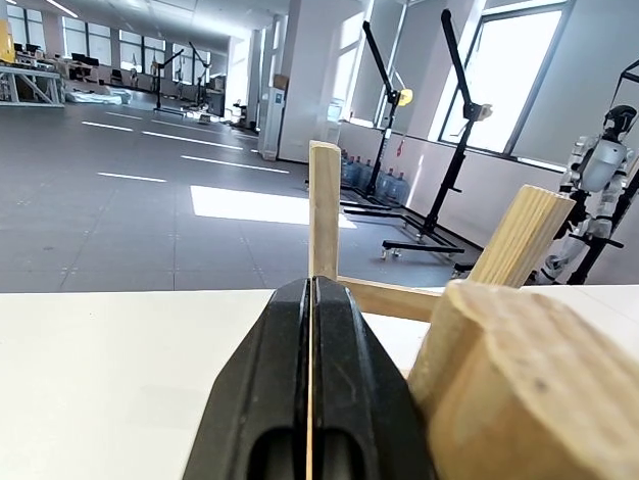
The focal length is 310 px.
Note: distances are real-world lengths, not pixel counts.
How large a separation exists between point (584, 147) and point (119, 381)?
2191mm

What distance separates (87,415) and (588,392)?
0.322 meters

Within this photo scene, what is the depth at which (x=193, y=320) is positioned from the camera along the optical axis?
1.203 ft

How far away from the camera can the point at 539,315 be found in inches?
2.46

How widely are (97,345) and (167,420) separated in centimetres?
11.9

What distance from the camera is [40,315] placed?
32.5 centimetres

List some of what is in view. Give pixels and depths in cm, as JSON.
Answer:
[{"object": "slanted leg", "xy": [522, 381], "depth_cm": 4.8}]

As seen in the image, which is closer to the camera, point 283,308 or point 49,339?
point 283,308

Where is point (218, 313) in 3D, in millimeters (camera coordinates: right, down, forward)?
(-128, 93, 388)

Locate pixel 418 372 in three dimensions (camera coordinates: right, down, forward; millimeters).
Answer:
(20, 27, 63)

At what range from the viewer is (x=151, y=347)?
1.036 ft

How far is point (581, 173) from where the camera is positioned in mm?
1690

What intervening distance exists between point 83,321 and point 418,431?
1.291ft

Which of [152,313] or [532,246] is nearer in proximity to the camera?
[532,246]

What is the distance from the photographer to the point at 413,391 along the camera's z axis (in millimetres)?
61

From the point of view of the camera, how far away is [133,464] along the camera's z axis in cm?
21.4

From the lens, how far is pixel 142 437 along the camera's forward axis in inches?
9.18

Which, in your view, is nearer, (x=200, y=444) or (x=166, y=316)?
(x=200, y=444)
